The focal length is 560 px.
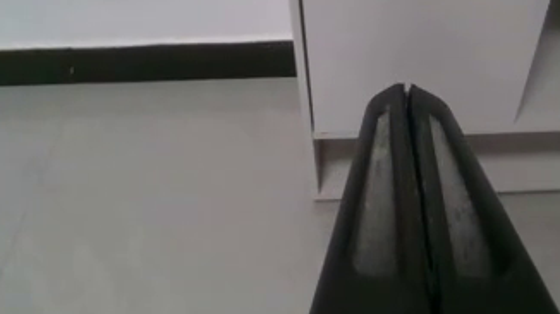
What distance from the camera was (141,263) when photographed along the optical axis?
594 millimetres

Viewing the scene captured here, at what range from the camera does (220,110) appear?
0.692m

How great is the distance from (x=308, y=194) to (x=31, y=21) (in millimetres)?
382

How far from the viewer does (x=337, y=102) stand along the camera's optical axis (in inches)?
19.05

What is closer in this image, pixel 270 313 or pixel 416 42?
pixel 416 42

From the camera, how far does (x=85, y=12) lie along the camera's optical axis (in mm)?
673

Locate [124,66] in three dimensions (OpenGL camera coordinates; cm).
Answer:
(-18.9, 11.3, -71.3)

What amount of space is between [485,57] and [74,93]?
1.673 feet

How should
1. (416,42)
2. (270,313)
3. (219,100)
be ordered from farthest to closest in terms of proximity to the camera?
(219,100), (270,313), (416,42)

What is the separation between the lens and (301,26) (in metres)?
0.429

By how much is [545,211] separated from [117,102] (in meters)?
0.521

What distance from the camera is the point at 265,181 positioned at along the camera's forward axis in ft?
2.072

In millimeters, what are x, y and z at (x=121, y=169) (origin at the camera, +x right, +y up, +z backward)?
(-177, -13, -662)

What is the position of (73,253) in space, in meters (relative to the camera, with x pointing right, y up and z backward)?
(-0.209, -0.098, -0.610)

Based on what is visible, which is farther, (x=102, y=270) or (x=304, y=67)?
(x=102, y=270)

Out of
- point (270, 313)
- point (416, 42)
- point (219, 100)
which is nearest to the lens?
point (416, 42)

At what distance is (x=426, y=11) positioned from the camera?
41.0 centimetres

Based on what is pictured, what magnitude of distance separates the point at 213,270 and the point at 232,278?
0.072 ft

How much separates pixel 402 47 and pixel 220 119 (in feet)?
0.997

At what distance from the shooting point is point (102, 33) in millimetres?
690

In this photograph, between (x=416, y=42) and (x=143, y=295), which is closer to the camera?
(x=416, y=42)

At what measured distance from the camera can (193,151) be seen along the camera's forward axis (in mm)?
664

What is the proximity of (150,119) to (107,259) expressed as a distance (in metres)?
0.180
